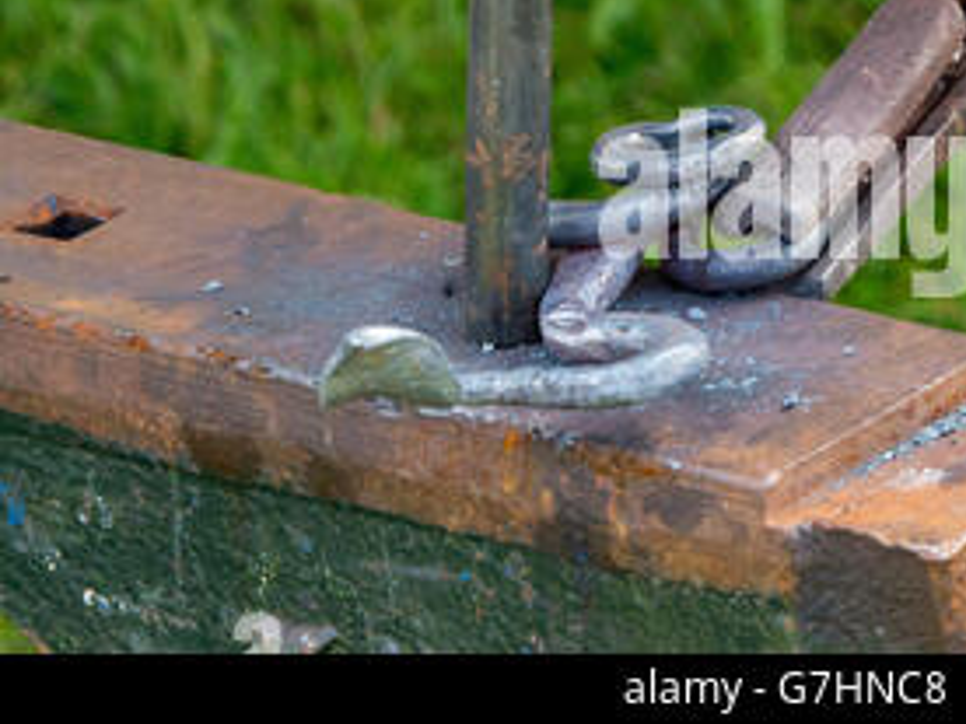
Question: does the forged metal piece near (579, 292) exceed 550 millimeters in distance from the camera
Answer: yes

Question: From where this photo was taken, how far away is the hole in metal, in mm? Roughly is fine. Tell me briefly.
Answer: Looks like 1153 millimeters.

Question: Tell me how far into the scene the spot at pixel (236, 271) sits, measured from the camera. Report lengths in mm. Roughly is fine. Tell me briefly.
Answer: I'd say 1104 millimeters.

Question: From the viewpoint of this shot, is the spot at pixel (71, 389) under 700 millimeters away?
Answer: no

Question: Where along the depth axis is the spot at pixel (271, 585), counting from the camera, in mm? Roughly is fine. Tell me briefly.
Answer: Around 1066 millimeters.

Question: How much distance separates the camera from the spot at pixel (509, 239), in mm? Roughly is fine. Tell me briefly.
Answer: About 1044 millimeters from the camera.

